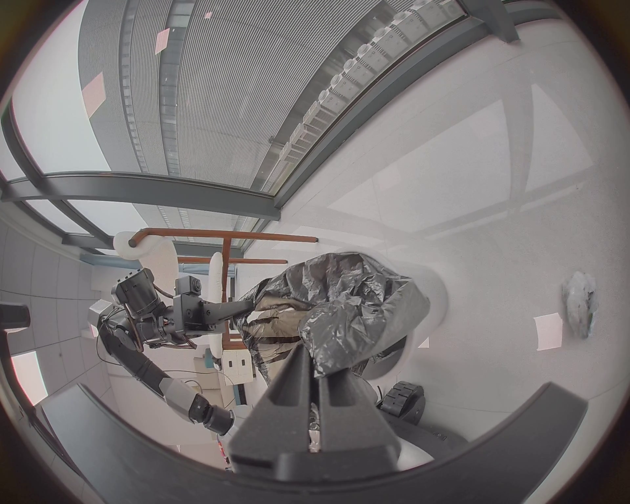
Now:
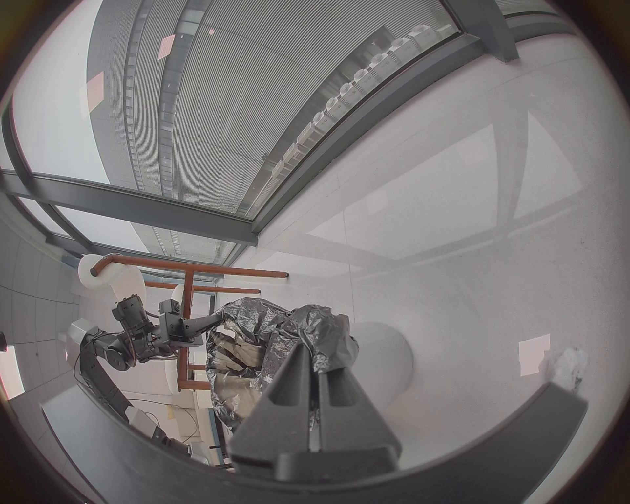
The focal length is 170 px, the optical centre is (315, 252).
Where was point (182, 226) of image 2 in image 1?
[207, 205]
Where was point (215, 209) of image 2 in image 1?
[238, 187]
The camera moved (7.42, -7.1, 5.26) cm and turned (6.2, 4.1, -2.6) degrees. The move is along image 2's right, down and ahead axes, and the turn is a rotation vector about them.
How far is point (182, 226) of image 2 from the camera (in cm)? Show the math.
Match in image 1: (207, 205)
Lens distortion: too large to triangulate
Depth ≈ 87.3 cm
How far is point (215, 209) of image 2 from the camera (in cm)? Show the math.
Match in image 1: (238, 187)
Lens distortion: too large to triangulate
Depth ≈ 100.0 cm
